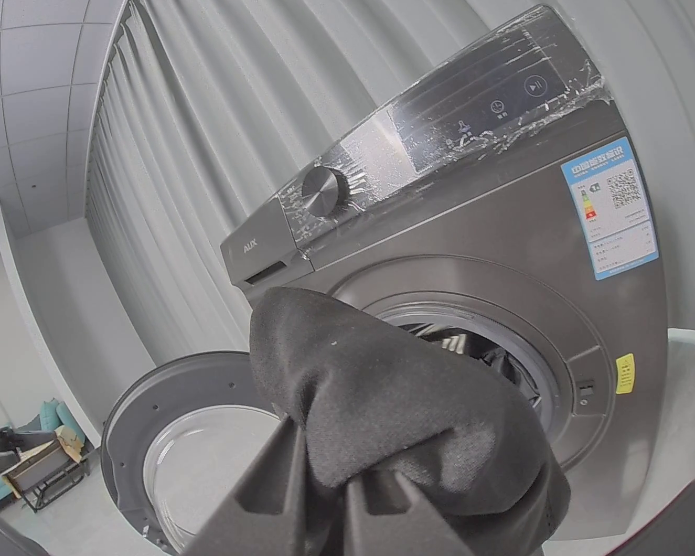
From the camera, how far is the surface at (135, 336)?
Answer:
2.975 metres
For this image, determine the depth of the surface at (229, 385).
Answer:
0.394 metres
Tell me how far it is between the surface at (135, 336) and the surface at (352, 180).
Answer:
4.007 metres
